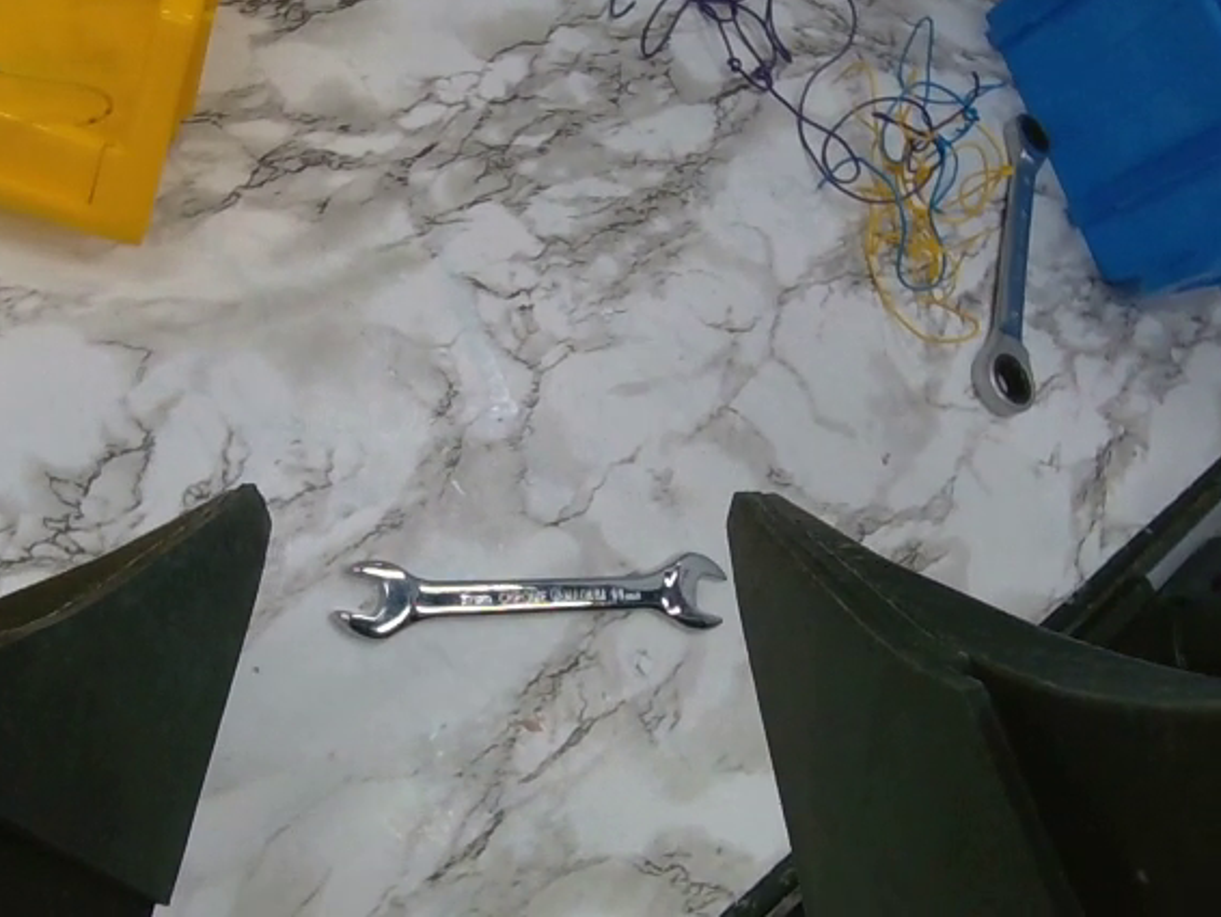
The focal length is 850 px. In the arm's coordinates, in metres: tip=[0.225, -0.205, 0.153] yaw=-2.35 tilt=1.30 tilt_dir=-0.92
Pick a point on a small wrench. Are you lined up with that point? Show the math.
Small wrench: pixel (410, 598)
Spot straight below the gripper: (327, 622)
Error right in the image ≈ 0.026 m
Error up in the image ≈ 0.008 m
Image right, in the arm's axes = (cos(yaw), sin(yaw)) = (cos(-2.35), sin(-2.35)) = (-0.703, -0.711)
Image up, in the arm's axes = (-sin(yaw), cos(yaw)) = (0.711, -0.703)
Move = error right × image right + error up × image up = 0.026 × (-0.703, -0.711) + 0.008 × (0.711, -0.703) = (-0.013, -0.024) m
Goal = tip + move = (0.225, -0.205) + (-0.013, -0.024) = (0.212, -0.229) m
Distance to move = √((-0.013)² + (-0.024)²) = 0.027 m
Lined up (within 0.02 m)? 0.027 ≥ 0.02, so no
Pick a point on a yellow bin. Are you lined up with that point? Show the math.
Yellow bin: pixel (26, 20)
Spot straight below the gripper: (327, 622)
Error right in the image ≈ -0.120 m
Error up in the image ≈ 0.184 m
Image right, in the arm's axes = (cos(yaw), sin(yaw)) = (cos(-2.35), sin(-2.35)) = (-0.703, -0.711)
Image up, in the arm's axes = (-sin(yaw), cos(yaw)) = (0.711, -0.703)
Move = error right × image right + error up × image up = -0.120 × (-0.703, -0.711) + 0.184 × (0.711, -0.703) = (0.215, -0.044) m
Goal = tip + move = (0.225, -0.205) + (0.215, -0.044) = (0.440, -0.249) m
Distance to move = √(0.215² + (-0.044)²) = 0.219 m
Lined up (within 0.02 m)? 0.219 ≥ 0.02, so no
